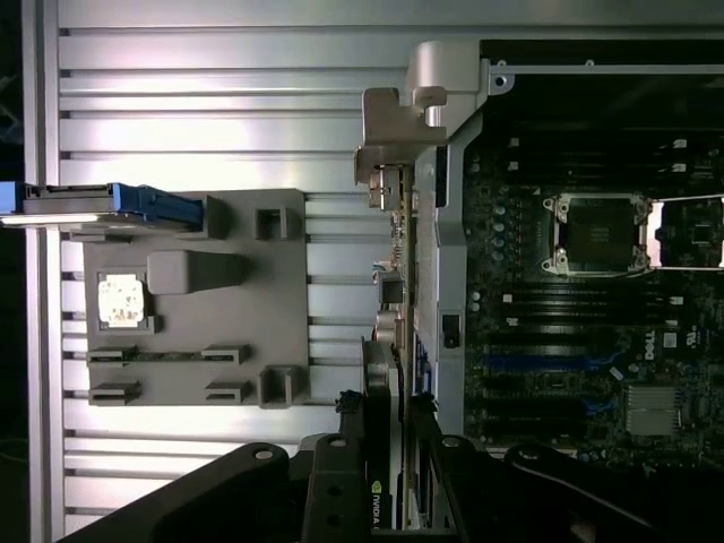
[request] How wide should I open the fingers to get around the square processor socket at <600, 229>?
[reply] The square processor socket at <600, 229>: about 3.2 inches.
